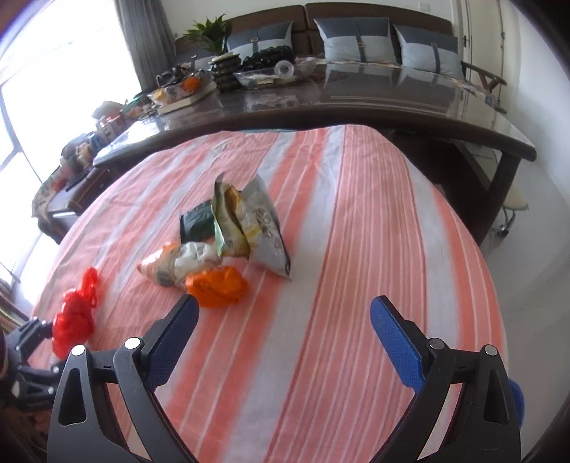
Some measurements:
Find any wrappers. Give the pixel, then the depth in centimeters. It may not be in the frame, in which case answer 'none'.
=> <228, 242>, 15cm
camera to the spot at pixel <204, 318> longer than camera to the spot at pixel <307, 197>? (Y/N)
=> N.
